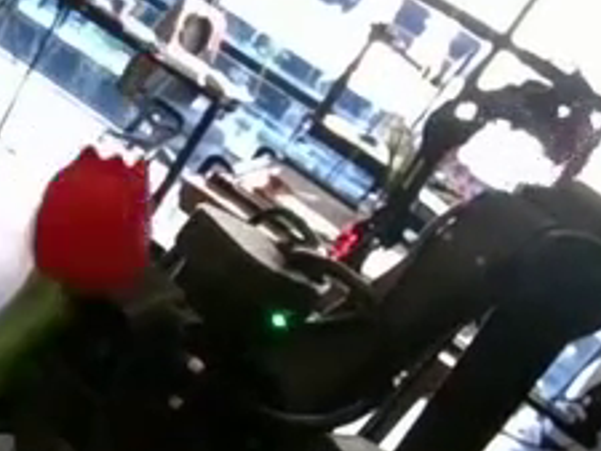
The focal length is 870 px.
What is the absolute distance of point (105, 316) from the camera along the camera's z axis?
0.30 m

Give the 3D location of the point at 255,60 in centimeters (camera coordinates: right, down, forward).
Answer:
(-25.4, -83.6, 460.6)

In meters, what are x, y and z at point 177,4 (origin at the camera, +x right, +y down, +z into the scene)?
(-0.649, -1.140, 4.599)

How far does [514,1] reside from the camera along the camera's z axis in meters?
4.71

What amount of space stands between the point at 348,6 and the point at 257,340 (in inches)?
174.03

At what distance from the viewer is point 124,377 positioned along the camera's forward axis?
11.90 inches

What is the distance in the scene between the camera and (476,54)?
15.447 ft

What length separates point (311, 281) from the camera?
0.38 m

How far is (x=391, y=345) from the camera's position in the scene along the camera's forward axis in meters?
0.44

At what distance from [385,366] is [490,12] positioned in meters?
4.49

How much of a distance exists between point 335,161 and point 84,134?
174.7 centimetres

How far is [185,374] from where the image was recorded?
0.33 meters

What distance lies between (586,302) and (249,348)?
0.22 m

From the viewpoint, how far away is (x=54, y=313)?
300 millimetres

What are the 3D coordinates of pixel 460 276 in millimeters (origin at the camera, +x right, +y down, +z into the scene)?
(78, 27, 470)

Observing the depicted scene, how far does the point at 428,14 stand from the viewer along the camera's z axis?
15.336ft
